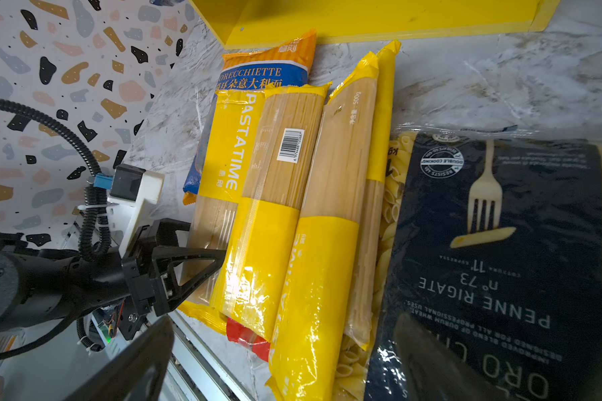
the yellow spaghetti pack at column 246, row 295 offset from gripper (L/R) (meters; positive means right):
-0.037
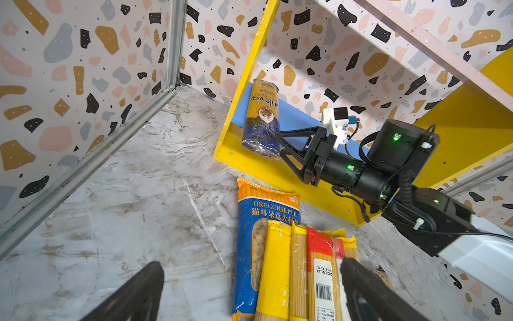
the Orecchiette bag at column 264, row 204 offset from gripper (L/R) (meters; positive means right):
+0.030
